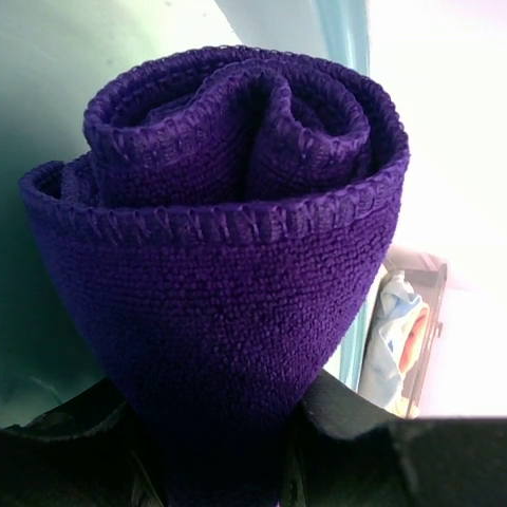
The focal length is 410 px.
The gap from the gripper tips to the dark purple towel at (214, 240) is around 9.6 centimeters.
